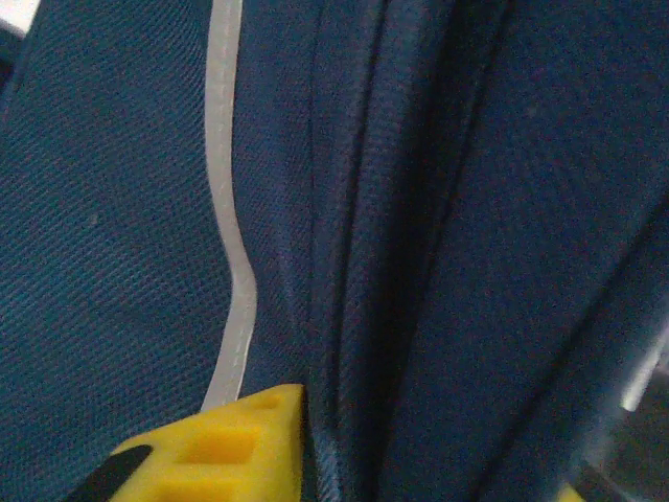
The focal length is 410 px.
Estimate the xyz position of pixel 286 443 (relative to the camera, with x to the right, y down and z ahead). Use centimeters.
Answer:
(-0.8, 3.4, 7.2)

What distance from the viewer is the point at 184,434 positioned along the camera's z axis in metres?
0.07

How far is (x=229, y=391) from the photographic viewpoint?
0.13 meters

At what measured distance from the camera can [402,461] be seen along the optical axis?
0.07m

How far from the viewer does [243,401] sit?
81 millimetres

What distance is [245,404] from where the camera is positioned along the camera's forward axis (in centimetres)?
8.0

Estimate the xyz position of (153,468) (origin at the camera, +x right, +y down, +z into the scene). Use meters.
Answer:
(-0.026, 0.031, 0.059)

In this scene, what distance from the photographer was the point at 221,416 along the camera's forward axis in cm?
7.4

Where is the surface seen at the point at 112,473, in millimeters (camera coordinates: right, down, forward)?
(-31, 32, 58)

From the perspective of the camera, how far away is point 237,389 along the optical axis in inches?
5.05

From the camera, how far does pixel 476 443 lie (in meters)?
0.07

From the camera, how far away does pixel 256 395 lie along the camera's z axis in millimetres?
82
